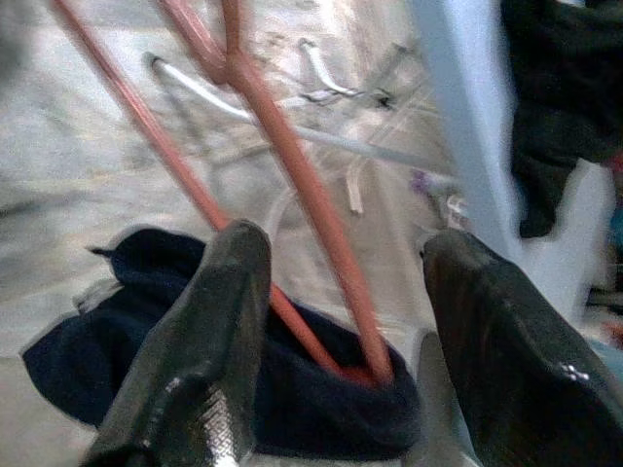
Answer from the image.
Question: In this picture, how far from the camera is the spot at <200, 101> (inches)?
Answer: 37.9

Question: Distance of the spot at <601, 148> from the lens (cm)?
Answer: 46.3

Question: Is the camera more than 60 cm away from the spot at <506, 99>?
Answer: no

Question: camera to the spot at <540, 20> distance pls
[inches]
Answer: 17.6

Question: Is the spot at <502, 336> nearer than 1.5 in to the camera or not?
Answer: no

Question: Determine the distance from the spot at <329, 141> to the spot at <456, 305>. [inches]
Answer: 28.3

